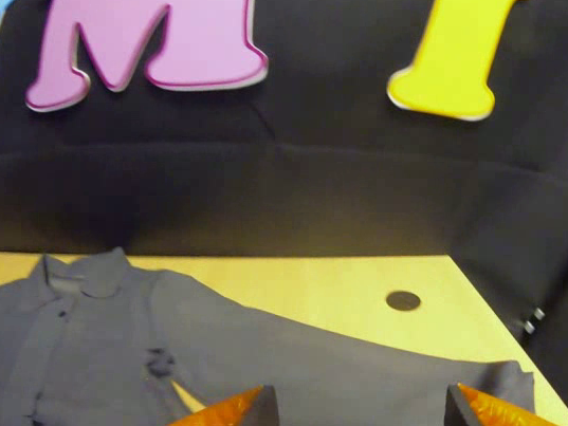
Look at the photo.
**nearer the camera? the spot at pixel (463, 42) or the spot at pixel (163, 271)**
The spot at pixel (463, 42).

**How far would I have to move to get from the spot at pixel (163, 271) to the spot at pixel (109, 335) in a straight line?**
Approximately 16.4 centimetres.

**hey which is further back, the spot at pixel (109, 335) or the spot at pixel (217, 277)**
The spot at pixel (217, 277).

